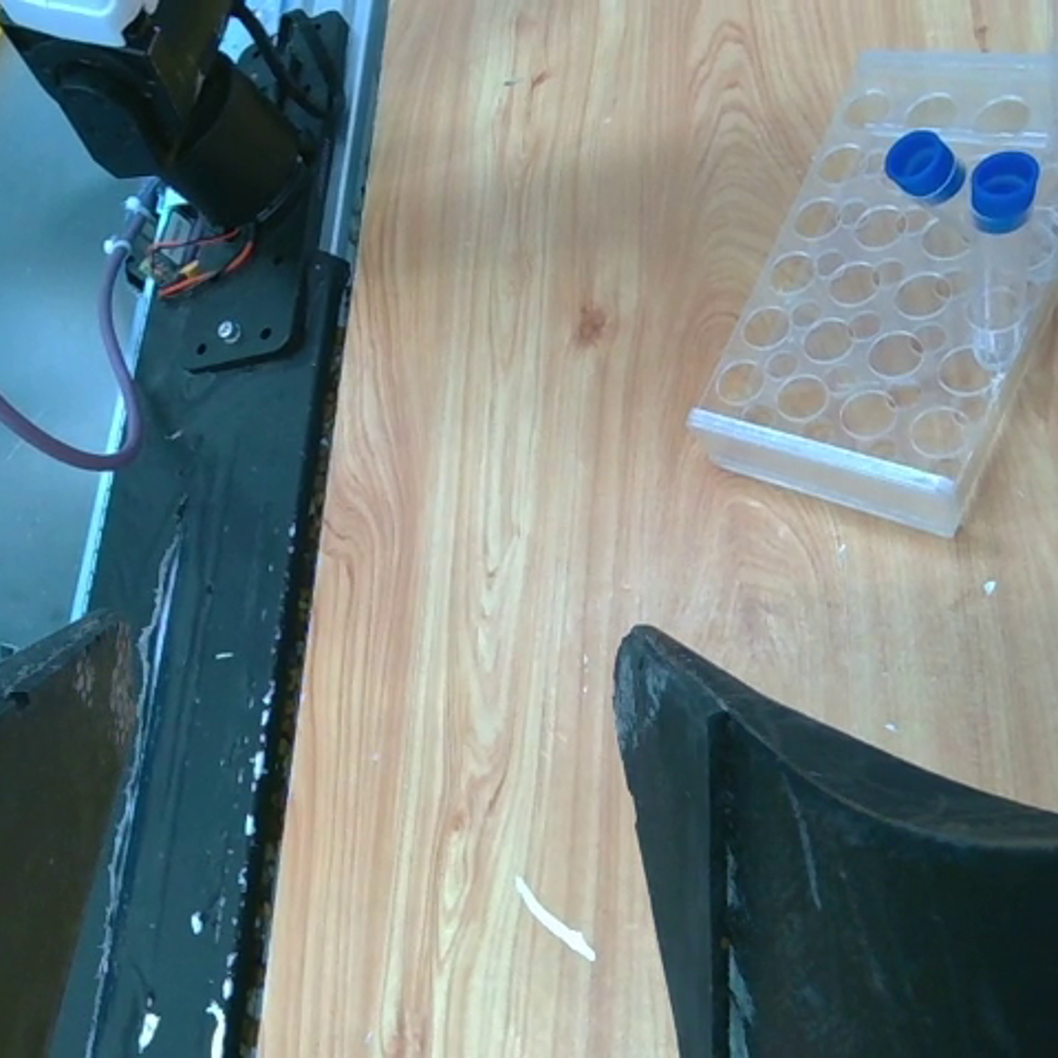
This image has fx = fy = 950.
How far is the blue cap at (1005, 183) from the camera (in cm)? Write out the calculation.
Physical size ≈ 1.7 cm
Opposite edges: (1005, 153), (1005, 232)
Size in the image = 232 - 153 = 79 px
Distance = focal length · physical size / size in the image = 950 · 1.7 / 79 = 20.4 cm
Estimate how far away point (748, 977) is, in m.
0.09
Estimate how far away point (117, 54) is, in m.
0.35
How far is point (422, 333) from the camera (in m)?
0.40
